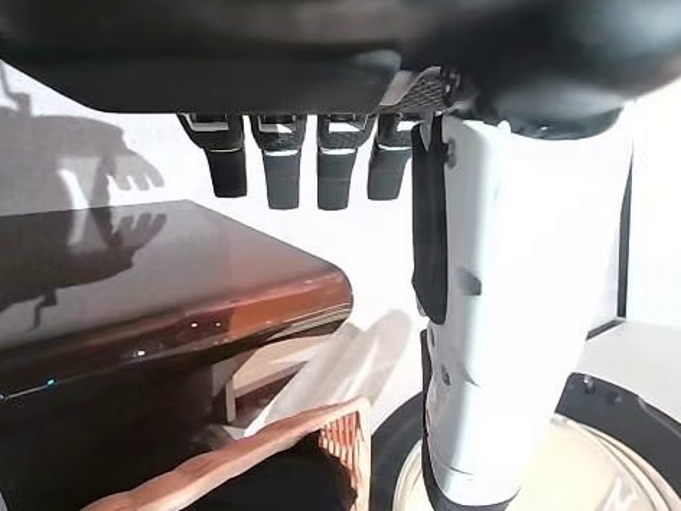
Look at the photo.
The spot at (88, 236) is how far from the camera? Round it.
Somewhere near 45 cm.
Report the depth value at the stool seen at (127, 289). Round it.
Maybe 33 cm.
What's the camera depth reading for the spot at (104, 186)? Round it.
It's roughly 57 cm from the lens.
How far off is the spot at (120, 230) from the stool seen at (127, 289)? Round it.
I get 18 cm.
For this image, is the spot at (36, 97) less than 100 cm away from the camera?
yep
Please tell me the depth of the spot at (160, 197) as seen from the camera. Round it.
I'd estimate 63 cm.
Measure the straight-line distance from the spot at (88, 236) to the spot at (160, 197). Round it.
Just about 18 cm.
depth from camera for the spot at (120, 230)
Round it.
Around 48 cm.
